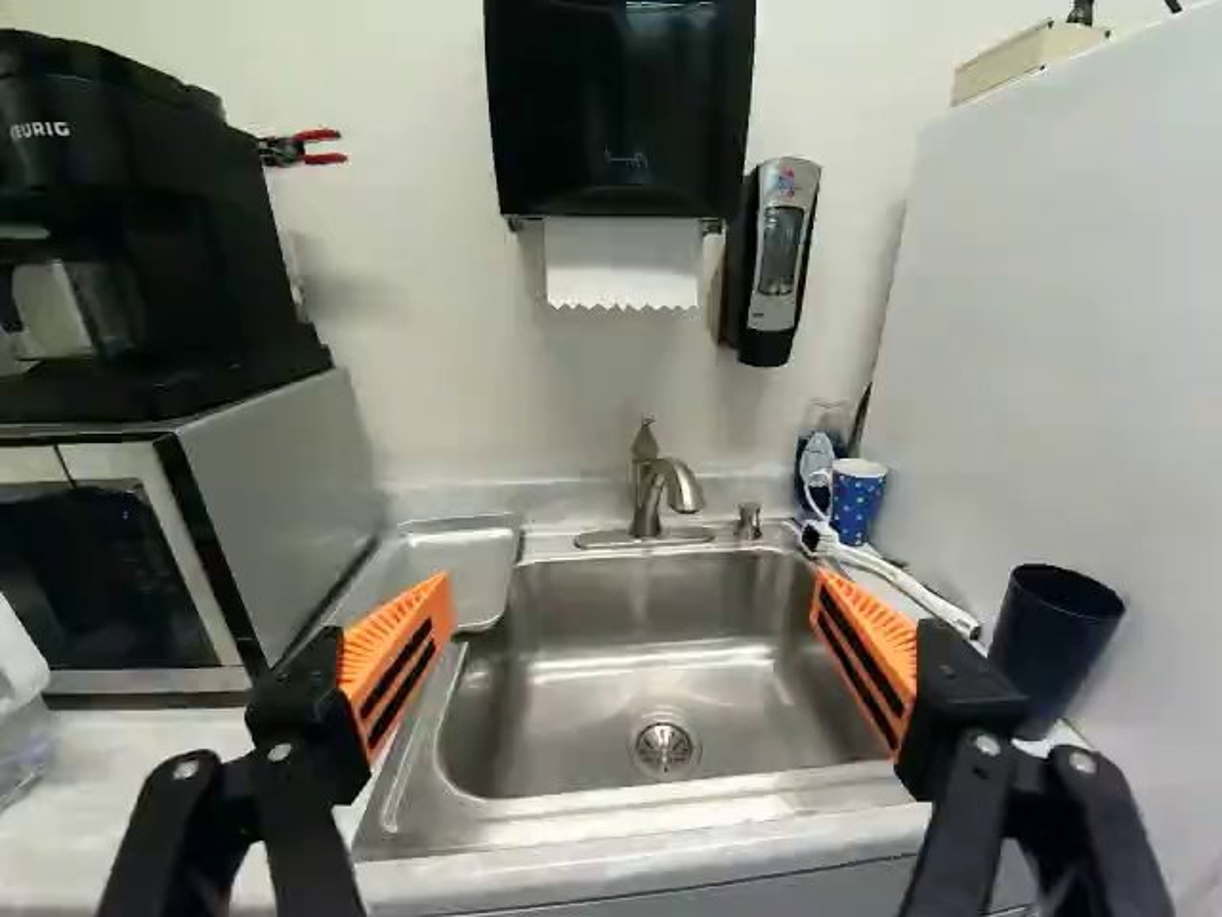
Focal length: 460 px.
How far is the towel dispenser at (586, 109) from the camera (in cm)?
51.0
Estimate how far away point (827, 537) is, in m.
0.762
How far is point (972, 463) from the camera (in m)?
0.603
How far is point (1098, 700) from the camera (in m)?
0.448
